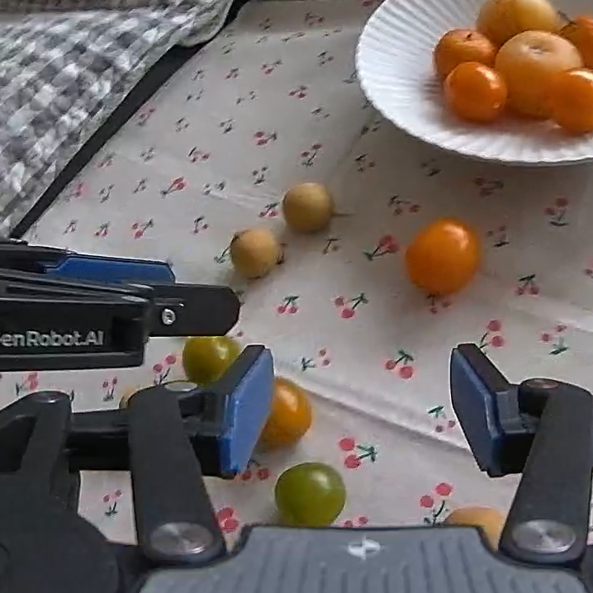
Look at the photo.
Operator: With pixel x growing to the right, is the x of the orange fruit at pixel 443,255 minus the x of the green fruit at pixel 310,492 negative or positive?
1. positive 2. negative
Robot: 1. positive
Operator: To keep the green fruit at pixel 310,492 from colliding with the orange fruit at pixel 443,255, which sideways direction in the image should it not be moved, left or right?
1. left 2. right
Robot: 2. right
Operator: Compared with the orange fruit at pixel 443,255, does the green fruit at pixel 310,492 have more room between it and the photo's bottom edge?
1. yes 2. no
Robot: 2. no
